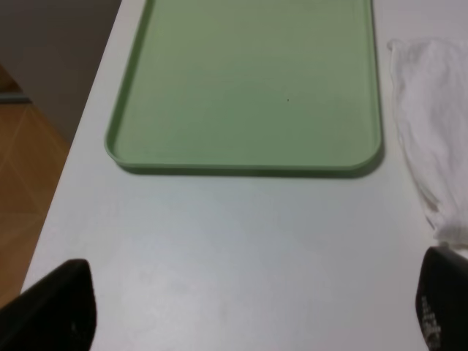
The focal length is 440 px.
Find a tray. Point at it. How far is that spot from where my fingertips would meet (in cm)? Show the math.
Where the fingertips would meet: at (251, 287), depth ≈ 12.4 cm
Tray: at (248, 81), depth ≈ 44.7 cm
Forward = object depth − fingertip depth = 44.7 − 12.4 = 32.3 cm
Right of the fingertips ≈ 0.6 cm
Down from the fingertips ≈ -12.8 cm
Straight-line distance = √(forward² + right² + down²) = √(32.3² + 0.6² + (-12.8)²) = 34.7 cm
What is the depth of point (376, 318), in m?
0.320
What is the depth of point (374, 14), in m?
0.472
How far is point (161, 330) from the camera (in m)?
0.335
